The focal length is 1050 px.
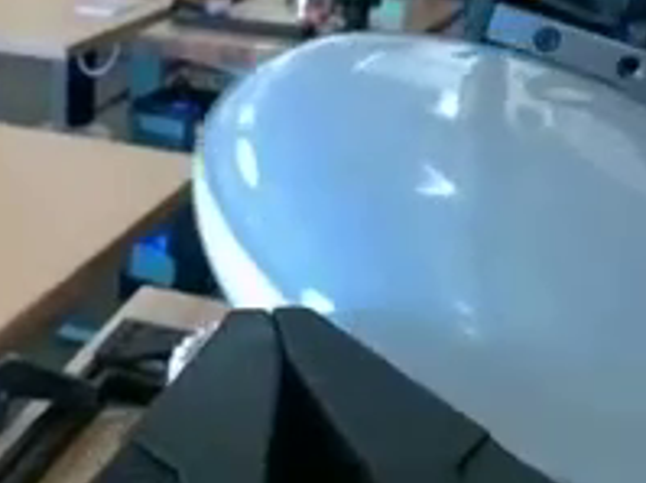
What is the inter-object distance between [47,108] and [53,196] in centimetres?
104.9

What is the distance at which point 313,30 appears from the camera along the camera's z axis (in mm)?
2140

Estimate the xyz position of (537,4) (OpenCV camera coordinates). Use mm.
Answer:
(53, -61, 273)

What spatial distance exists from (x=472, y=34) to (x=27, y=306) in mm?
654

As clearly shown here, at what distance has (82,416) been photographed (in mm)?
652

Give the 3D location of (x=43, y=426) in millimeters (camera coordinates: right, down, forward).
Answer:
(-170, 112, 628)

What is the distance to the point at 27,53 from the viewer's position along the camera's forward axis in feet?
6.252

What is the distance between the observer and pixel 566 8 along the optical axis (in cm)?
27.0

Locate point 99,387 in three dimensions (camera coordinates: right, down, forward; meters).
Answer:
(-0.146, 0.094, 0.676)

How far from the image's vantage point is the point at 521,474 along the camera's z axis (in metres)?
0.072

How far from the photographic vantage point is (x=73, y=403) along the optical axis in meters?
0.650

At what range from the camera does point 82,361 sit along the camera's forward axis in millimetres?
732

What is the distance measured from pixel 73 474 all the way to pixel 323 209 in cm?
50.0

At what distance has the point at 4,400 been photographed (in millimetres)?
644

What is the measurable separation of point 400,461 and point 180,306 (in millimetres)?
776

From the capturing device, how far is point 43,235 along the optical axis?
996 millimetres
